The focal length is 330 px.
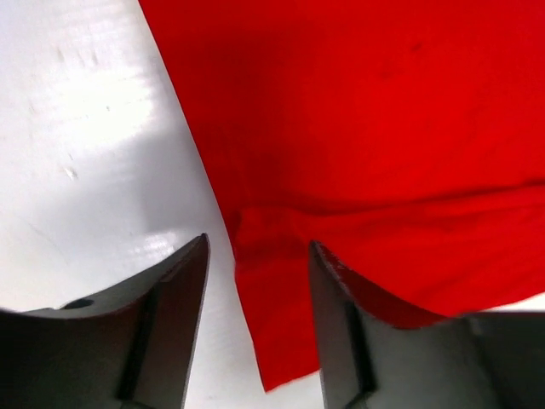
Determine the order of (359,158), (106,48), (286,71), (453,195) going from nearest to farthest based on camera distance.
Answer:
1. (106,48)
2. (286,71)
3. (359,158)
4. (453,195)

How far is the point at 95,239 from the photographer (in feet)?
0.565

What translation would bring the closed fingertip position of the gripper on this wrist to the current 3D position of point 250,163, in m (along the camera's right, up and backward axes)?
(-0.005, 0.041, -0.029)

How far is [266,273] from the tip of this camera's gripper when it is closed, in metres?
0.050

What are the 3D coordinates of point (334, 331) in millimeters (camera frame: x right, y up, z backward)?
(16, -32, -86)

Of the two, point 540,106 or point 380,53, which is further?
point 540,106

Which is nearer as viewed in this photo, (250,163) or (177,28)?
(177,28)

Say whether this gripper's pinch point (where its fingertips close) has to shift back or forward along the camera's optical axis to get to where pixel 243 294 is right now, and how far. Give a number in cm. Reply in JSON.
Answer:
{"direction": "forward", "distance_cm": 4.7}

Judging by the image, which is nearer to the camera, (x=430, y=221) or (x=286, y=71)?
(x=286, y=71)

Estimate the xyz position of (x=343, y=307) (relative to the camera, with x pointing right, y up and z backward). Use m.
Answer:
(0.017, -0.024, -0.078)

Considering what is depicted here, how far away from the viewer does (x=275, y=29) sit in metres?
0.160

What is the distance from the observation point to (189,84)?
6.26 inches

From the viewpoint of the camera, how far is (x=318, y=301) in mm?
112

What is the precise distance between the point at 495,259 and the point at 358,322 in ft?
0.746

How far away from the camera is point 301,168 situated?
7.32 inches

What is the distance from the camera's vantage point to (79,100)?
0.151 metres

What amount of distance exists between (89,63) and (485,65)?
21.2cm

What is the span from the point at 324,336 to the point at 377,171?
0.122m

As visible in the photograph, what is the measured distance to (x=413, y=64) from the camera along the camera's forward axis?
0.182 meters

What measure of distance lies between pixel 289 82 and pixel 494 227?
0.176 metres

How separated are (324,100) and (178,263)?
0.117 m

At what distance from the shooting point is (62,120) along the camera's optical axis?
0.497 ft

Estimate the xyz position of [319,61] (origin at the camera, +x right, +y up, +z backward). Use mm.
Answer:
(25, 74, -170)

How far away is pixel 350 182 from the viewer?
195mm

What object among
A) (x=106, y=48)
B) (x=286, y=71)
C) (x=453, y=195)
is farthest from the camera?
(x=453, y=195)

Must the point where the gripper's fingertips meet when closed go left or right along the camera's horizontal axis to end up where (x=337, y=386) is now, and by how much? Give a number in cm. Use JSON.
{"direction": "right", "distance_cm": 2.2}

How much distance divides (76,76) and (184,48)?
0.050 metres
